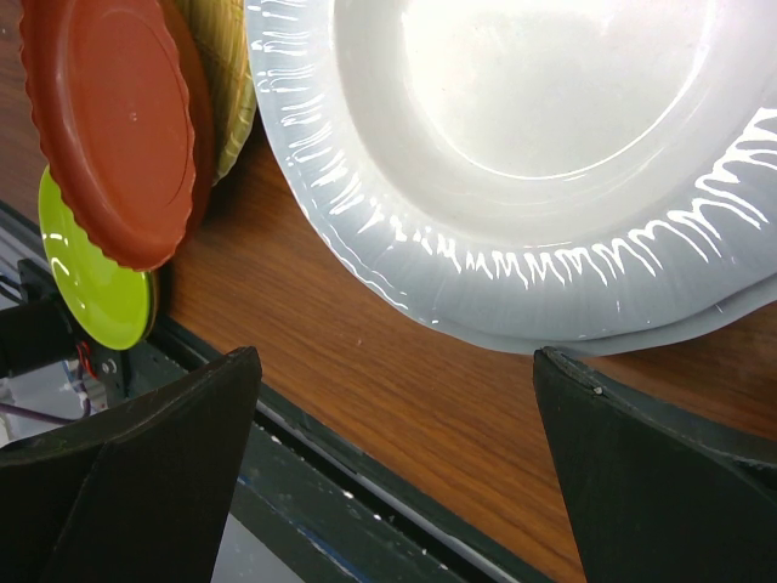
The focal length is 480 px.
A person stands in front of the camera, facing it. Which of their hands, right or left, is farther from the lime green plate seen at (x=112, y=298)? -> Left.
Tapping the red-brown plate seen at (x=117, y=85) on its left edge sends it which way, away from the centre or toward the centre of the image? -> Toward the centre.
